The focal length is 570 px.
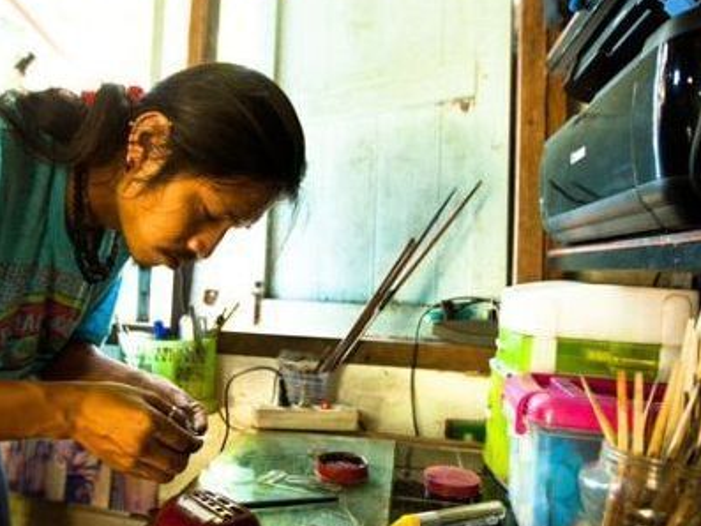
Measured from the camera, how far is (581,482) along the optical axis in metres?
0.79

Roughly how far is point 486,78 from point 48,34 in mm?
2260

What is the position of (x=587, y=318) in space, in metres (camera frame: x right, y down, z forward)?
(0.40, 0.10, 1.02)

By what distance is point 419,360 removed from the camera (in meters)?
1.62

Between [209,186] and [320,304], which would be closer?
[209,186]

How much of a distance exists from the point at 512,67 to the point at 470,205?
0.41 metres

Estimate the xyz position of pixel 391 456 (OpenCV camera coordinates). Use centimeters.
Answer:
(8, 42, 124)

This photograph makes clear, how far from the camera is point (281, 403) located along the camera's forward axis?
1559mm

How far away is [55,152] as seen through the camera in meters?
0.89

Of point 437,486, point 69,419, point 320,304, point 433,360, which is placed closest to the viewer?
point 69,419

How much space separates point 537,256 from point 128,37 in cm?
168

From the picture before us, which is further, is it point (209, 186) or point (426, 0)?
point (426, 0)

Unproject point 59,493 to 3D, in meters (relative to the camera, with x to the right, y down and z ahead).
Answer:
(-0.86, 0.68, 1.59)

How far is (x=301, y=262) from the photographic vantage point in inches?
78.4

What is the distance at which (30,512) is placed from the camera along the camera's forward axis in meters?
1.65

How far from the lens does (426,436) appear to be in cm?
156

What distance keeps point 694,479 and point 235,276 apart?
1.59 metres

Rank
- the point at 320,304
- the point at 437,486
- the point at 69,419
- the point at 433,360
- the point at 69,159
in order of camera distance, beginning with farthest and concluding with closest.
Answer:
1. the point at 320,304
2. the point at 433,360
3. the point at 437,486
4. the point at 69,159
5. the point at 69,419

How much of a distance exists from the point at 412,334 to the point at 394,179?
506 millimetres

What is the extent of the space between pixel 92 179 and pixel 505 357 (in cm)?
85

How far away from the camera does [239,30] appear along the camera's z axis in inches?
77.8

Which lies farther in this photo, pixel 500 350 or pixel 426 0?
pixel 426 0

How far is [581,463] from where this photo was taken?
33.1 inches
